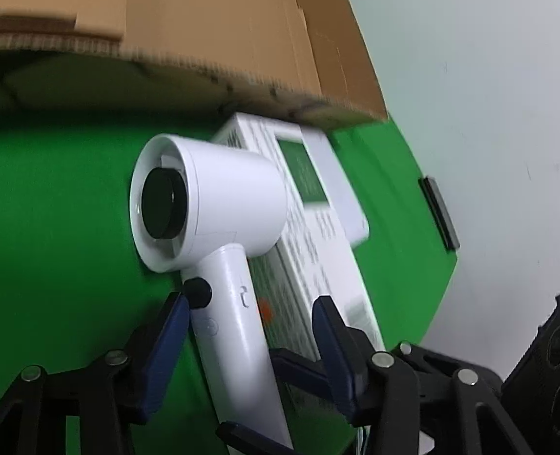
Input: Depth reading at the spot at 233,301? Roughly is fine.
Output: around 12 centimetres
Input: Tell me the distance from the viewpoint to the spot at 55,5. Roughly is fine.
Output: around 6 centimetres
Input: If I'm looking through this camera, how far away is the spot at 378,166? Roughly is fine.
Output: around 40 centimetres
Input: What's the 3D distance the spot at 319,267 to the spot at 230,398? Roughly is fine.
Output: around 8 centimetres
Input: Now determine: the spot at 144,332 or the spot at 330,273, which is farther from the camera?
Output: the spot at 330,273
